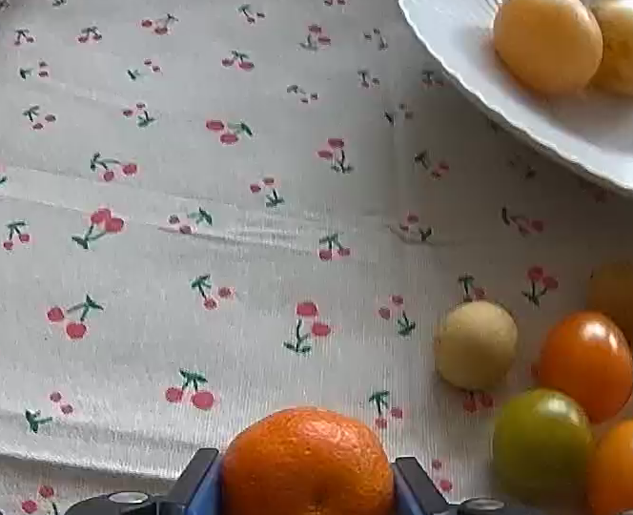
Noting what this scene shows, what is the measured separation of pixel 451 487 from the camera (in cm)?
18.9

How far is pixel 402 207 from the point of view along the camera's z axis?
0.838 ft

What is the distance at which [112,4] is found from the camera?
1.011ft

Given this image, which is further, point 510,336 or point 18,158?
point 18,158

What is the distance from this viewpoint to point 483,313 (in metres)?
0.206

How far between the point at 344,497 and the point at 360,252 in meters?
0.120

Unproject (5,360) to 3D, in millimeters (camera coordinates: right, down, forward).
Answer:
(-90, 29, 191)

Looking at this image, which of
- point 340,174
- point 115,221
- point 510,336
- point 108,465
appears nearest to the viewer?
point 108,465

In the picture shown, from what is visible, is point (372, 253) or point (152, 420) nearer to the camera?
point (152, 420)

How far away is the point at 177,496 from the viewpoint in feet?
0.391

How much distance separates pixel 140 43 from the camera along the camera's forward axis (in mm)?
294

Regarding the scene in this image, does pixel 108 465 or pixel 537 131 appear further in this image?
pixel 537 131

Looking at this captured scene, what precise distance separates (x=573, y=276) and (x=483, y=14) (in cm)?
13.7

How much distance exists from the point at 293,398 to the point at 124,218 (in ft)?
0.275

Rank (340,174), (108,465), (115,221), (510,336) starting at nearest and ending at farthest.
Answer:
(108,465) < (510,336) < (115,221) < (340,174)

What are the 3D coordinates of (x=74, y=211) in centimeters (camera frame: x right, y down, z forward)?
(-8.1, -1.6, 23.1)

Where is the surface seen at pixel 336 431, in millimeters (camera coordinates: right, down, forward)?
(4, 34, 135)

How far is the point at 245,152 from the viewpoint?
261mm

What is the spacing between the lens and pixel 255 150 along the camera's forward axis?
26.2 cm

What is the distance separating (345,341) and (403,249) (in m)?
0.045

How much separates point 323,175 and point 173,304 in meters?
0.079

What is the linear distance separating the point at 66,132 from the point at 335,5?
14.9cm

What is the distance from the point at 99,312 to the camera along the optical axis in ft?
0.680
